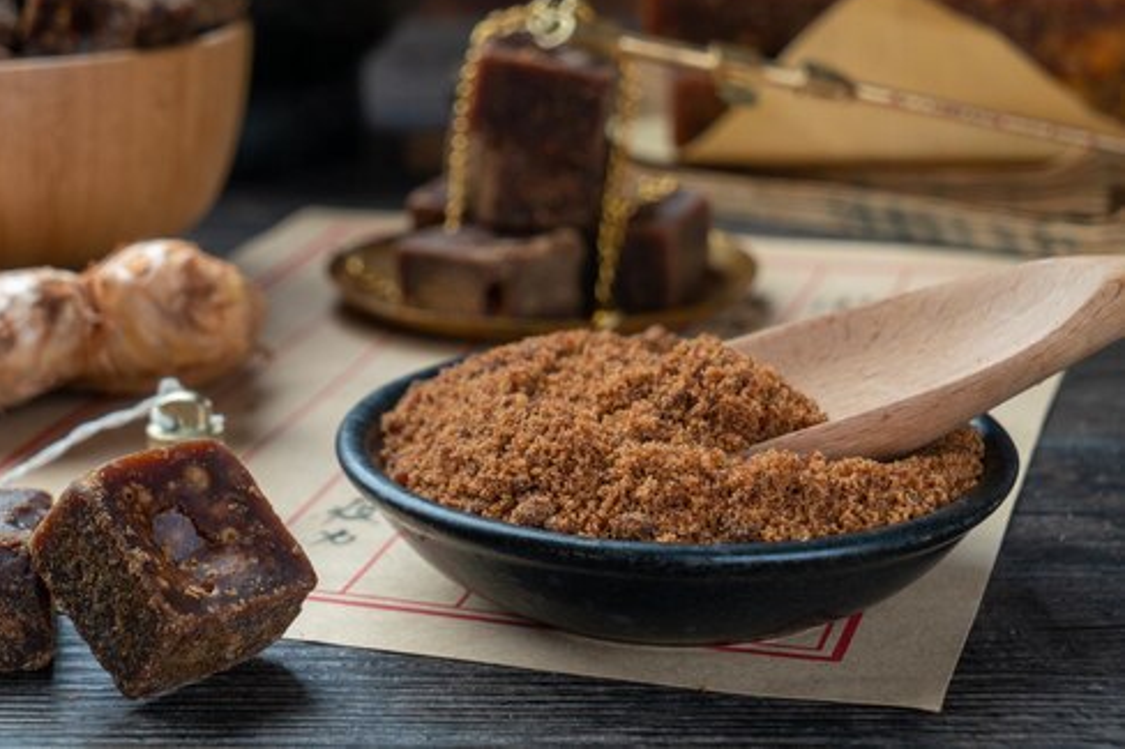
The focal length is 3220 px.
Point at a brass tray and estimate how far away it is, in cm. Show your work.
Position in the image: (383, 300)
Edges: (342, 296), (748, 291)
Size in pixels = √((748 - 342)² + (296 - 291)²) = 406 px
Actual size ≈ 9.1 cm
Distance from the camera = focal length · actual size / size in pixels = 3220 · 9.1 / 406 = 72.2 cm
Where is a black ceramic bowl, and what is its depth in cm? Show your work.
Position in the image: (665, 568)
Edges: (351, 480), (987, 517)
Size in pixels = √((987 - 351)² + (517 - 480)²) = 637 px
Actual size ≈ 9.8 cm
Distance from the camera = focal length · actual size / size in pixels = 3220 · 9.8 / 637 = 49.5 cm
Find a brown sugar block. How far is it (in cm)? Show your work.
Position in the image: (171, 565)
Edges: (35, 533), (303, 598)
Size in pixels = √((303 - 35)² + (598 - 533)²) = 276 px
Actual size ≈ 4.3 cm
Distance from the camera = focal length · actual size / size in pixels = 3220 · 4.3 / 276 = 50.2 cm
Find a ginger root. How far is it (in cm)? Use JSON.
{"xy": [1, 342], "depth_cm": 62.6}
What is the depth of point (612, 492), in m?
0.51
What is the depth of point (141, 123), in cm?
70.3
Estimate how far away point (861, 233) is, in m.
0.80
